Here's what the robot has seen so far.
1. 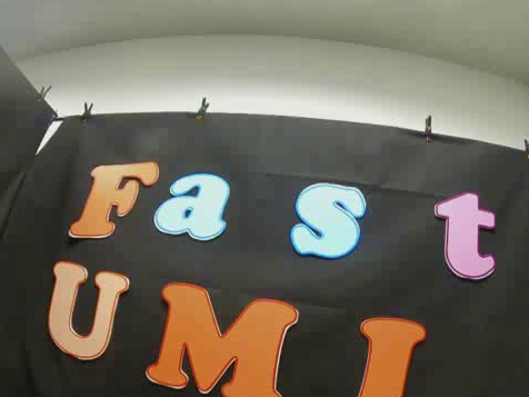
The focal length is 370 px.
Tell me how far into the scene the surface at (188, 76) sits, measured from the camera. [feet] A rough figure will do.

8 feet.

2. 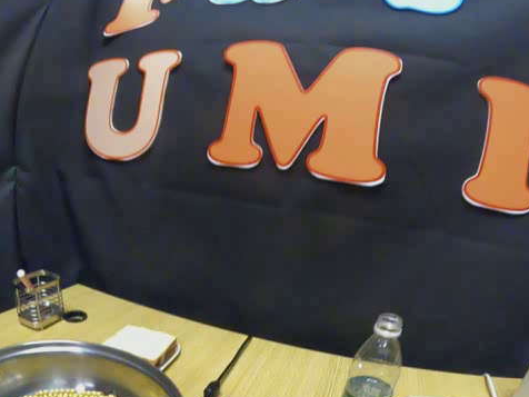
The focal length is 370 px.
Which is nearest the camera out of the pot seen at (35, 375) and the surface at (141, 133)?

The pot seen at (35, 375).

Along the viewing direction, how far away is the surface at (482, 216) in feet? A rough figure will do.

2 feet.

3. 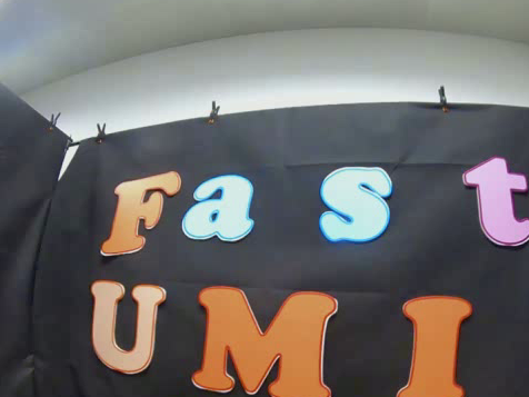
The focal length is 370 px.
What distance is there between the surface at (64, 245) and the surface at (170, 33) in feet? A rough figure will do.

7 feet.

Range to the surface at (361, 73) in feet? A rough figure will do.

7 feet.

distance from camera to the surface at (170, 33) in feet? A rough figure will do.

8 feet.

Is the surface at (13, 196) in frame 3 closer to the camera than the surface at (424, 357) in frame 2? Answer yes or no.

No.

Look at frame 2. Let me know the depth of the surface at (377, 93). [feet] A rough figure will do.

2 feet.

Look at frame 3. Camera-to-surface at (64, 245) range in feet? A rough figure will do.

3 feet.

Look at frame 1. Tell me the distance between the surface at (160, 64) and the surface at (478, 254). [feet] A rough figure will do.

8 feet.

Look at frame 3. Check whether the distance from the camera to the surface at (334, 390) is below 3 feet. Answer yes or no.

Yes.

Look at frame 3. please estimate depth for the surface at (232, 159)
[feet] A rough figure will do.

3 feet.

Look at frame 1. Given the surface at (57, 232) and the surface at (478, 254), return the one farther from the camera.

The surface at (57, 232).

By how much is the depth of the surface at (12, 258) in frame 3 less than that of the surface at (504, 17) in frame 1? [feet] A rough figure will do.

2 feet.

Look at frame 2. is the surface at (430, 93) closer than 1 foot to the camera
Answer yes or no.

No.

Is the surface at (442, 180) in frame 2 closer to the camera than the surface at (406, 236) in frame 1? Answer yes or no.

Yes.

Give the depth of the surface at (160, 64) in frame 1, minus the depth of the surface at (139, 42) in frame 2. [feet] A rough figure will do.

6 feet.

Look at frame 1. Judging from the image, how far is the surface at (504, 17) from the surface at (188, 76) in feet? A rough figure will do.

7 feet.

